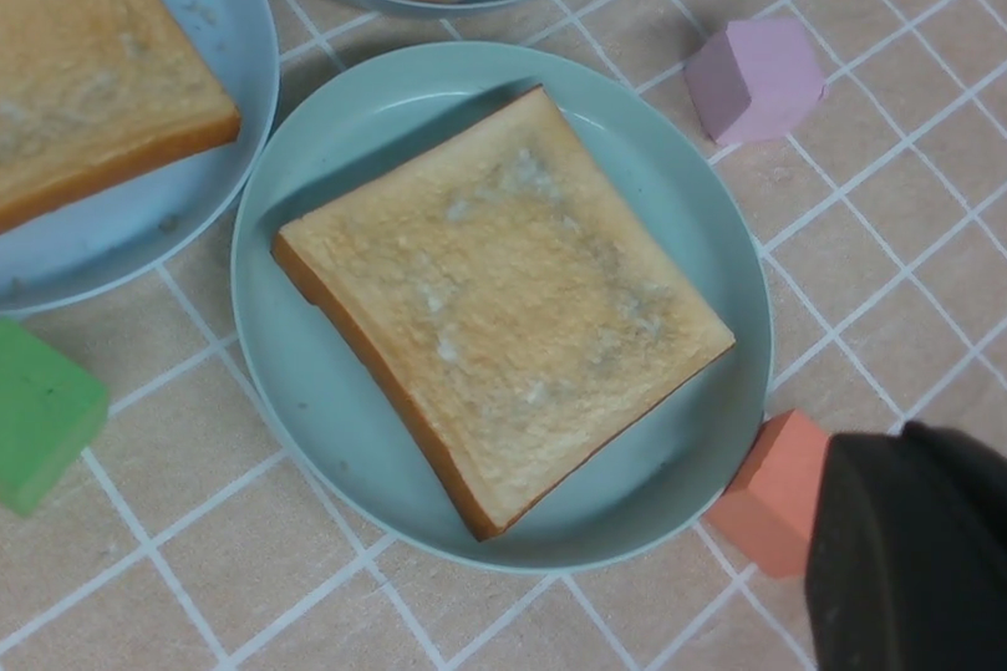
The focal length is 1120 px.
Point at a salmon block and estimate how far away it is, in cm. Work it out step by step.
Position in the image: (772, 491)
Endpoints: (746, 555), (826, 432)
Size in the image = √((826 - 746)² + (555 - 432)²) = 147 px
True size ≈ 4.7 cm
Distance = focal length × true size / size in the image = 1120 × 4.7 / 147 = 35.8 cm
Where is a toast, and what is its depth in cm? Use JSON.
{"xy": [504, 310], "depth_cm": 36.5}
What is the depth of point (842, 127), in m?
0.470
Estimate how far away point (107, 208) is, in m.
0.357
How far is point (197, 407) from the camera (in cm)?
33.9
